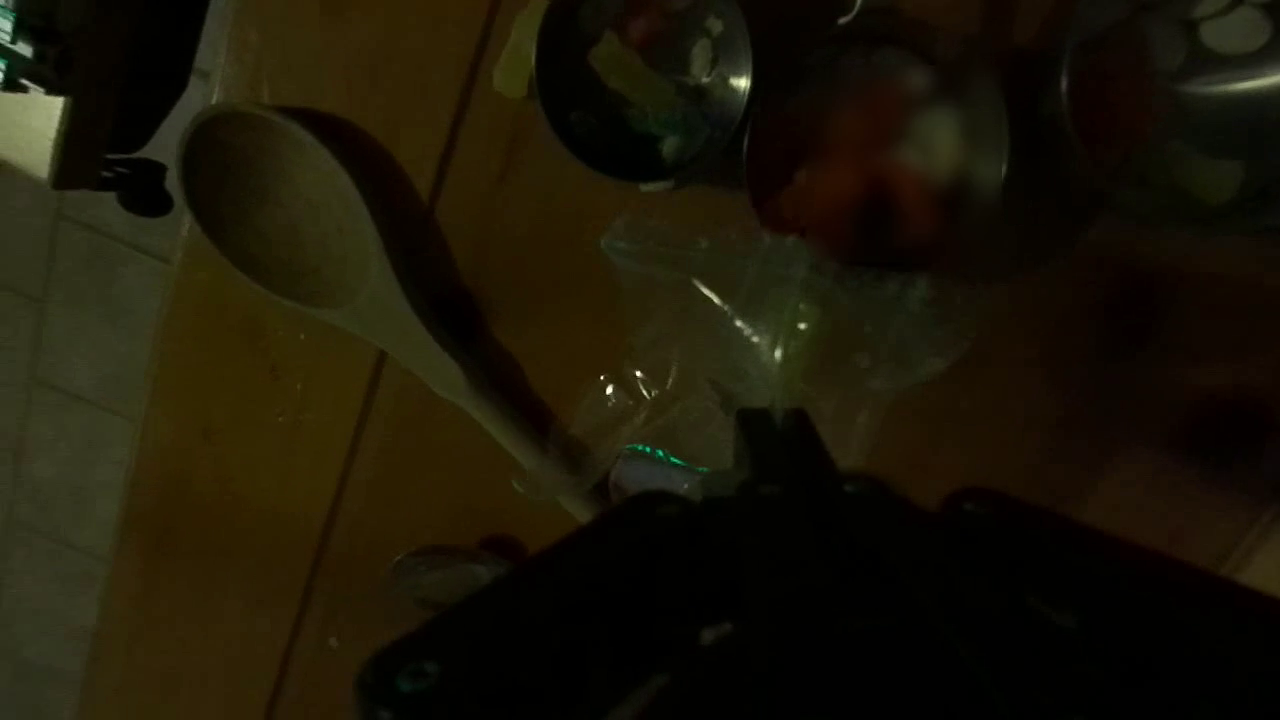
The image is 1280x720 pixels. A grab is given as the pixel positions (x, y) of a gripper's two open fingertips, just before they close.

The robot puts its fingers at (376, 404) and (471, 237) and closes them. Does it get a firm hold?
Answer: Yes

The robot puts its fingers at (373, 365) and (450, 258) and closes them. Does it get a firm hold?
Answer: Yes

